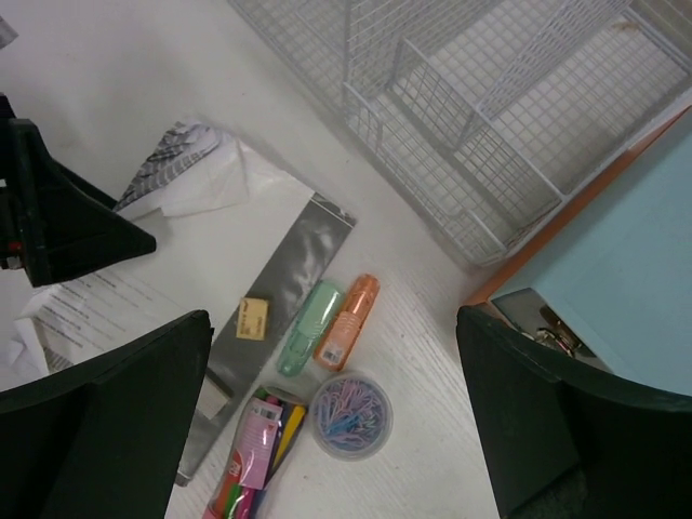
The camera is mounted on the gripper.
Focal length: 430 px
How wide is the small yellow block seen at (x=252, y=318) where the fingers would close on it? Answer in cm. Approximately 2.3 centimeters.
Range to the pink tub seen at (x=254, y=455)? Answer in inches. Approximately 12.1 inches.
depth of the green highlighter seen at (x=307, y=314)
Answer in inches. Depth: 14.4 inches.
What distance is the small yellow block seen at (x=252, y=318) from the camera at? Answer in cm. Looks like 35.3 centimeters.
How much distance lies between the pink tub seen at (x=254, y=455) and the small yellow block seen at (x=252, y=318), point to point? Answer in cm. Straight line: 10.5 centimeters.
